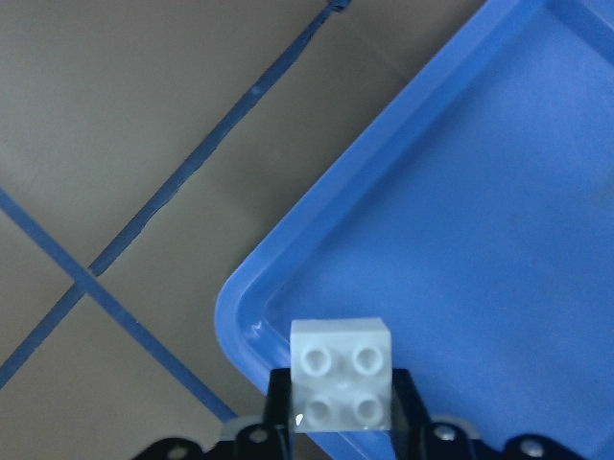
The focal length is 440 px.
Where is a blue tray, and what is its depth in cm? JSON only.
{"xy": [459, 225], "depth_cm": 26.2}
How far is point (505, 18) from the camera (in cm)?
24.0
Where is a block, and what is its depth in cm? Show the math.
Location: (342, 359)
Opposite edges: (340, 321), (342, 431)
Apparent size = √((342 - 340)² + (431 - 321)²) = 110 px
Real size ≈ 3.5 cm
Distance = focal length · real size / apparent size = 440 · 3.5 / 110 = 14.0 cm
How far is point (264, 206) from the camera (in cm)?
27.1
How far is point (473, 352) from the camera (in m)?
0.264
